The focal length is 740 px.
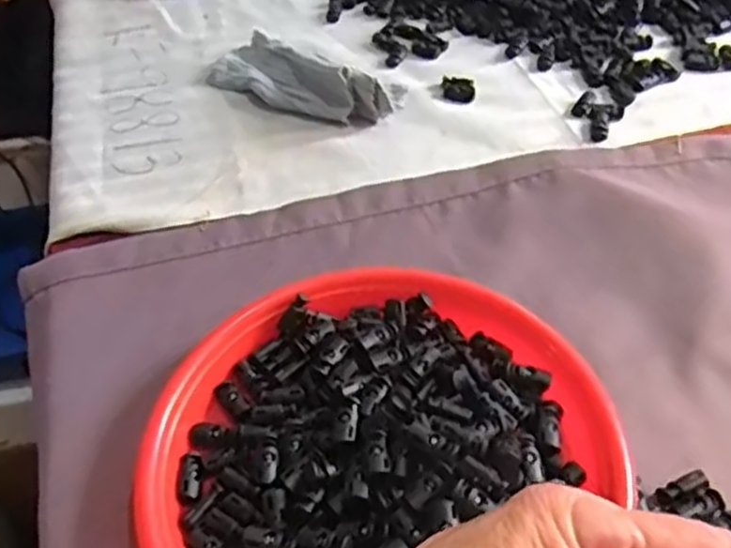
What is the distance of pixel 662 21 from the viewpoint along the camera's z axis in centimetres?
71.0

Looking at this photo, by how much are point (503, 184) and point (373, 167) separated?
0.346 feet

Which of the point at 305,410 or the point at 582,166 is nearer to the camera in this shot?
the point at 305,410

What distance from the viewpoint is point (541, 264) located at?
517 millimetres

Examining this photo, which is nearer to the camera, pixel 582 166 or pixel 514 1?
pixel 582 166

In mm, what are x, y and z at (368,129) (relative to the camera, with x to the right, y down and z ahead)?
(2, -123, 633)

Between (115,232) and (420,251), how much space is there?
0.23 metres

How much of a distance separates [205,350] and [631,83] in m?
0.44

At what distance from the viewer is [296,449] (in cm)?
40.7

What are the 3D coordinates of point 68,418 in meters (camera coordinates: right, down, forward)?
(-0.186, 0.091, 0.458)

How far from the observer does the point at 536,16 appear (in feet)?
2.34

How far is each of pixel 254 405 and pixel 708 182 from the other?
0.38m

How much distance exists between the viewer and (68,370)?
1.546 feet

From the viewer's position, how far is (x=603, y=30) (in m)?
0.70

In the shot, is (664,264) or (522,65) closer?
(664,264)

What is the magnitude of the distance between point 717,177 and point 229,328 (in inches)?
14.99

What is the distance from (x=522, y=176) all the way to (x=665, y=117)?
15.8 cm

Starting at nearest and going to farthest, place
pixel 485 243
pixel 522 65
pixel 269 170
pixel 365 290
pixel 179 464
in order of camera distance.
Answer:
pixel 179 464 → pixel 365 290 → pixel 485 243 → pixel 269 170 → pixel 522 65

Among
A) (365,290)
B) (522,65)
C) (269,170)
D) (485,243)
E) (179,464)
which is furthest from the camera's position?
(522,65)

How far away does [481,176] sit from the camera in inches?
22.50

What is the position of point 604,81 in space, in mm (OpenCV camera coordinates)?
(210, -169, 655)

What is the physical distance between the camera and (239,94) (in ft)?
2.18

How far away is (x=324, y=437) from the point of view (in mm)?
408
